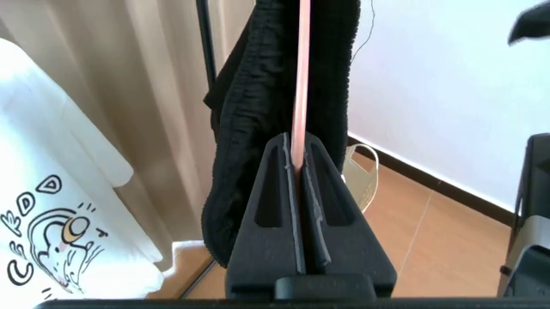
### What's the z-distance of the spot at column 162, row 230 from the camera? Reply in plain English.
The spot at column 162, row 230 is at a depth of 1063 millimeters.

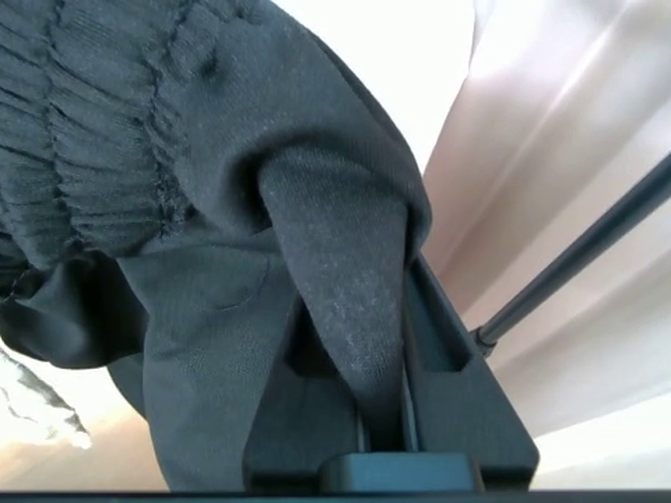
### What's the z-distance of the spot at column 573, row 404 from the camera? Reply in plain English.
The spot at column 573, row 404 is at a depth of 675 millimeters.

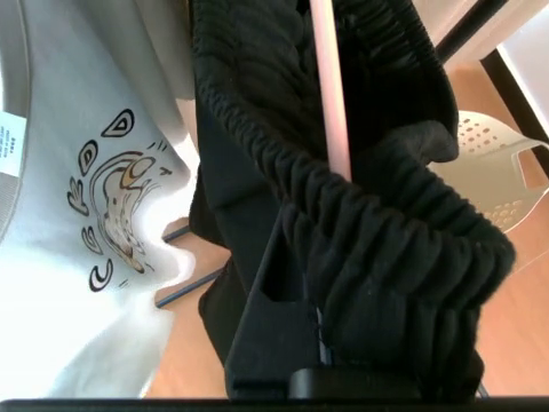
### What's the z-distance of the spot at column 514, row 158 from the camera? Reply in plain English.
The spot at column 514, row 158 is at a depth of 1033 millimeters.

